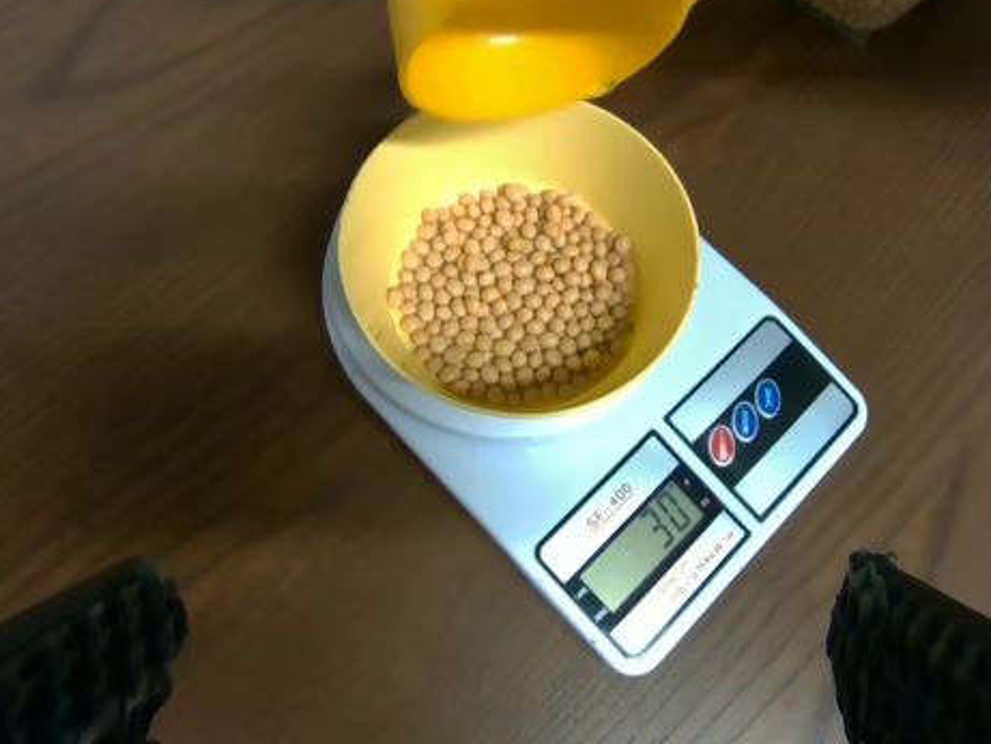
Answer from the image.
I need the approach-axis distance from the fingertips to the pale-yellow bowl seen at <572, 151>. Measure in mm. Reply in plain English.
The forward distance from the fingertips along the gripper's axis to the pale-yellow bowl seen at <572, 151> is 203 mm.

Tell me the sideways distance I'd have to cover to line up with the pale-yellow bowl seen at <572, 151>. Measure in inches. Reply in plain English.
With respect to the gripper tips, the lateral displacement of the pale-yellow bowl seen at <572, 151> is 0.9 in right.

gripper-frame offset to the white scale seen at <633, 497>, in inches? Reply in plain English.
In the end effector's own frame, reaching the white scale seen at <633, 497> takes a move of 1.8 in right, 3.7 in down and 5.8 in forward.

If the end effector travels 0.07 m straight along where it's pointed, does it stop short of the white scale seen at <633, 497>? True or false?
True.

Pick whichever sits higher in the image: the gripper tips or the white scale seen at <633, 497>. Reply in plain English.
In the image, the white scale seen at <633, 497> appears higher than the gripper tips.

